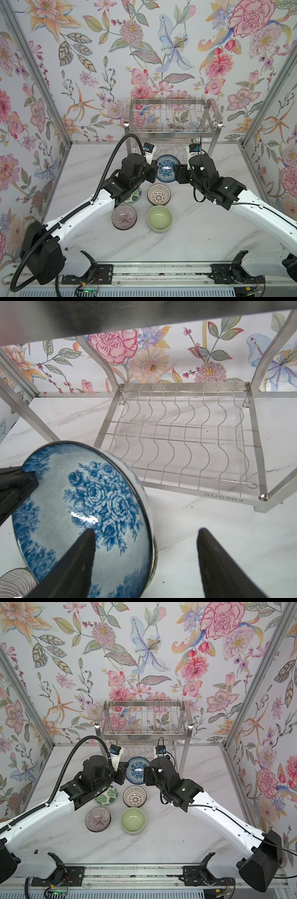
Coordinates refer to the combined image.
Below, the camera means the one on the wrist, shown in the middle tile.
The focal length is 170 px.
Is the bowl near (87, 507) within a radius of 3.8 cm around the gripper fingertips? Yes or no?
no

